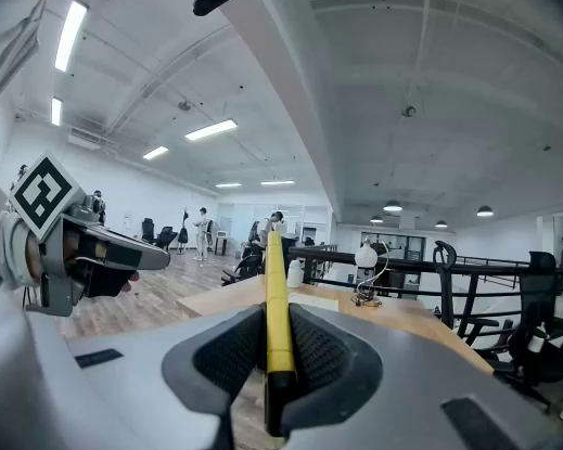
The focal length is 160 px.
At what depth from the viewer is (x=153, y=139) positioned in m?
3.78

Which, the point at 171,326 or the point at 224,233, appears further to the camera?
the point at 224,233

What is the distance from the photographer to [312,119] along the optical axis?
1.35m

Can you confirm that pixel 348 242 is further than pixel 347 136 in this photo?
Yes

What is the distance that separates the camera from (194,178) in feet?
18.61

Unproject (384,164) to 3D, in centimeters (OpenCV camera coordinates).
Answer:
(276.2, -162.4, 382.9)

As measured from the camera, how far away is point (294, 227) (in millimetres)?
5758

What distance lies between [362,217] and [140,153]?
819.6cm

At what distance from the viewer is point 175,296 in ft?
6.83

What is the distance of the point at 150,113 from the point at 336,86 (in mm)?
4033

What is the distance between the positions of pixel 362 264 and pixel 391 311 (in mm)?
313

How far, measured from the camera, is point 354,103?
2.32 meters

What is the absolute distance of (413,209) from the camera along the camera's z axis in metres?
5.43

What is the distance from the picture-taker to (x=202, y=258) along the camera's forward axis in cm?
479.7

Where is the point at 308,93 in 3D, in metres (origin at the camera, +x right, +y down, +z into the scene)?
(0.218, -1.041, 1.086)

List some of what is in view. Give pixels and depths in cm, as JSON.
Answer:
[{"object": "knife", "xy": [278, 313], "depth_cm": 9.4}]

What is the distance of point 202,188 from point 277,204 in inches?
115.69
